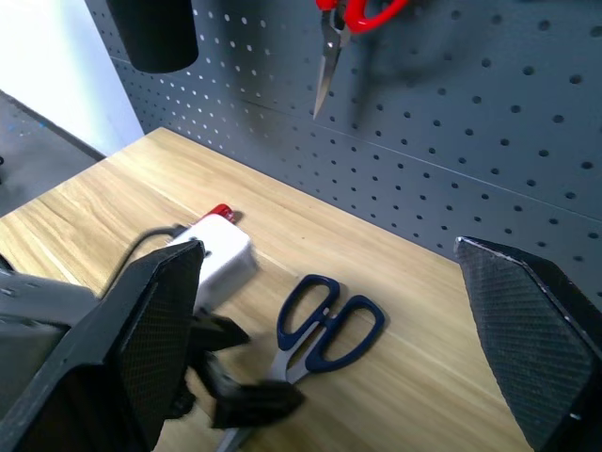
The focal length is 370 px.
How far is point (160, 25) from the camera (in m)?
0.31
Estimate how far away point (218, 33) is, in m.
0.40
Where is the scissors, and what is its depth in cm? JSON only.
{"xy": [312, 363], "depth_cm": 30.7}
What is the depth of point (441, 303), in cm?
33.4
